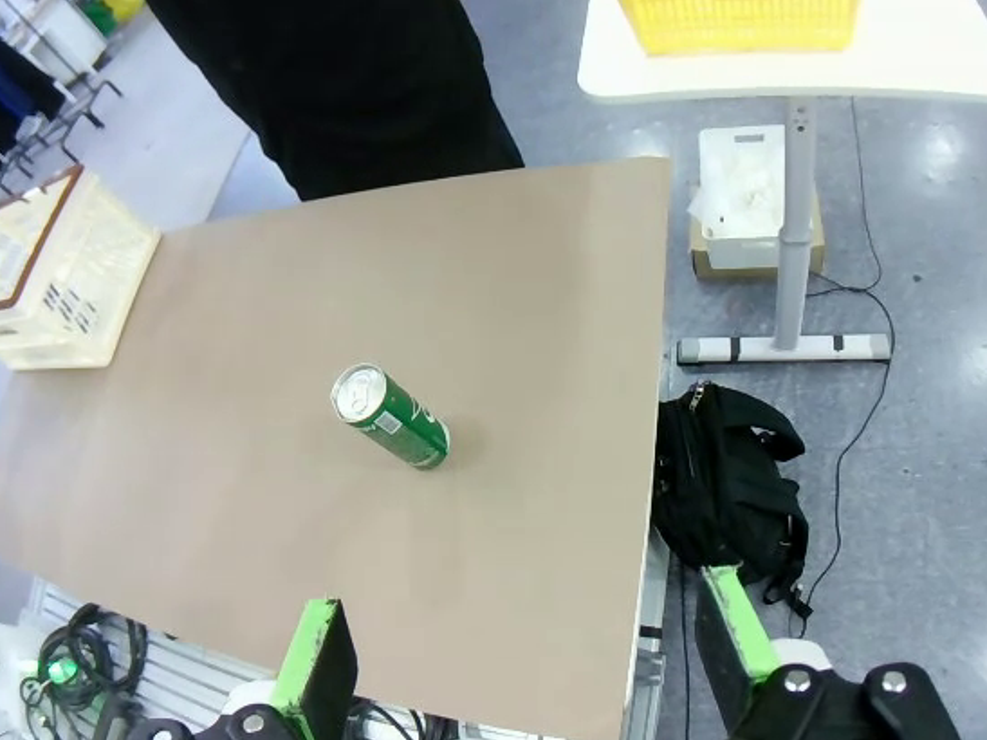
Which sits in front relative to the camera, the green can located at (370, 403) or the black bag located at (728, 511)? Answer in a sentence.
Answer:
Of the green can located at (370, 403) and the black bag located at (728, 511), the one in front from the camera's view is the green can.
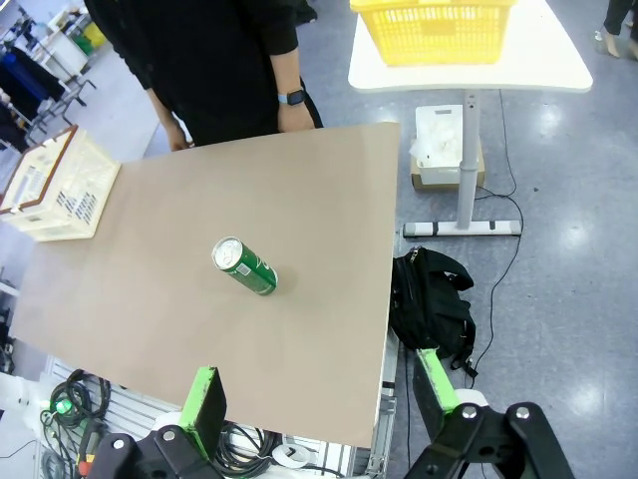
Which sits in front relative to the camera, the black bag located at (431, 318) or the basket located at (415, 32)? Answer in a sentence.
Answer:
Of the black bag located at (431, 318) and the basket located at (415, 32), the one in front from the camera's view is the basket.
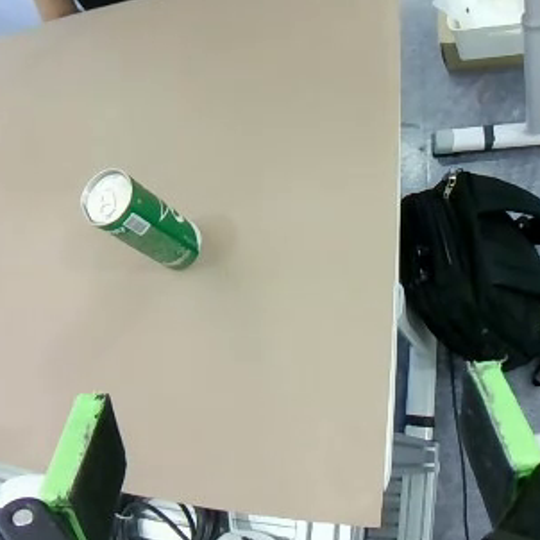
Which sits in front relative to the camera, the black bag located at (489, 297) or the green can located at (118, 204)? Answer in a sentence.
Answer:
Of the black bag located at (489, 297) and the green can located at (118, 204), the one in front from the camera's view is the green can.
